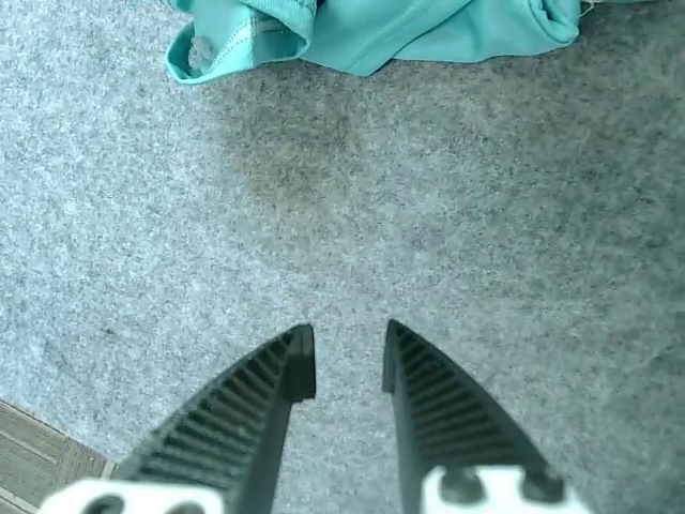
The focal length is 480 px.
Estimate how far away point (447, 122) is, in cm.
24.8
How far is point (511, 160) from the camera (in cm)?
24.3
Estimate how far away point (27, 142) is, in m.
0.298
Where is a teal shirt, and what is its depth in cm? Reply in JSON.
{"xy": [375, 26], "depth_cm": 22.2}
